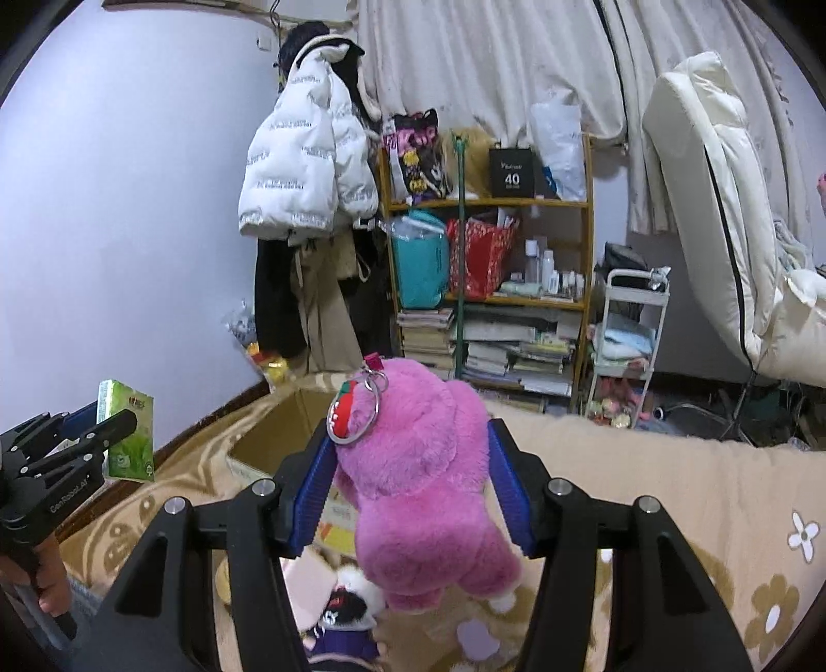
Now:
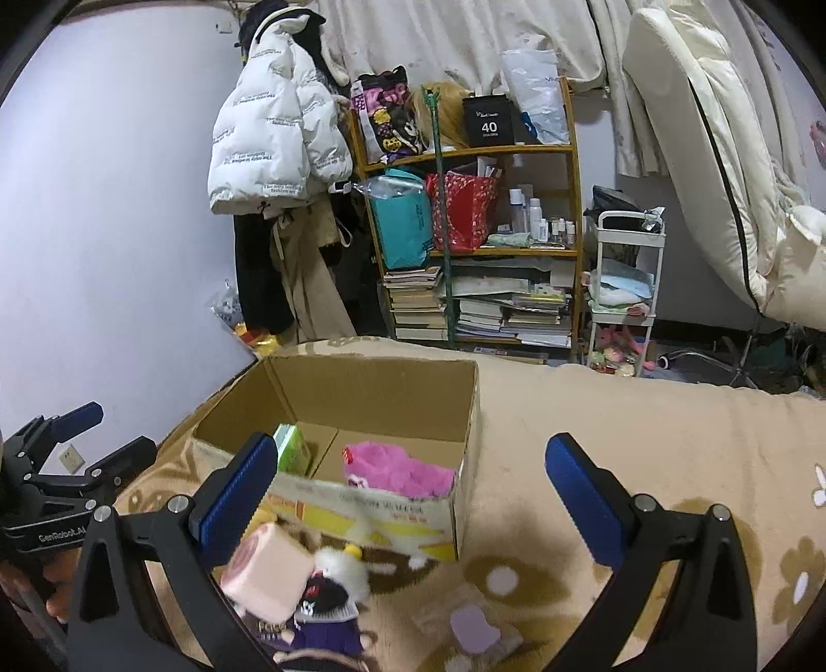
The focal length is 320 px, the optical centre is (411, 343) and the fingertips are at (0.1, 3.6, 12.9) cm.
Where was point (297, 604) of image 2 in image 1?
[321, 613]
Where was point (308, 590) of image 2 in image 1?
[332, 601]
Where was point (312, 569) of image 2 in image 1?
[334, 583]
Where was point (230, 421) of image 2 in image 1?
[261, 447]
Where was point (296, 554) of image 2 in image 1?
[322, 570]
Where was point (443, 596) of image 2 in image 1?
[452, 610]
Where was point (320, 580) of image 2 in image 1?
[343, 593]
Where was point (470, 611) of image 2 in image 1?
[474, 624]
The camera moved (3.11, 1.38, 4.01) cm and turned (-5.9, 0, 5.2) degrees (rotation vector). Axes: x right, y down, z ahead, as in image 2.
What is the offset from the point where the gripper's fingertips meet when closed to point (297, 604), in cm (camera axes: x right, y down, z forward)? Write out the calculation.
In image 1: (321, 613)
Lens distortion: too large to triangulate
Depth by eye ≈ 17.0 cm
Right of the camera ≈ -8.7 cm
Down from the camera ≈ 19.9 cm
Offset = (right, down, depth) − fingertips = (-8.7, 19.9, 17.0) − (0.1, 3.6, 12.9) = (-8.8, 16.3, 4.1) cm
Would the fingertips close on that exact spot? no
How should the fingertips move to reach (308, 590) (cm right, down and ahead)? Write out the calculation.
In image 1: (332, 601)
Lens distortion: too large to triangulate
Depth by eye ≈ 18.2 cm
Right of the camera ≈ -7.9 cm
Down from the camera ≈ 19.1 cm
Offset = (right, down, depth) − fingertips = (-7.9, 19.1, 18.2) − (0.1, 3.6, 12.9) = (-8.0, 15.5, 5.3) cm
Would the fingertips close on that exact spot? no
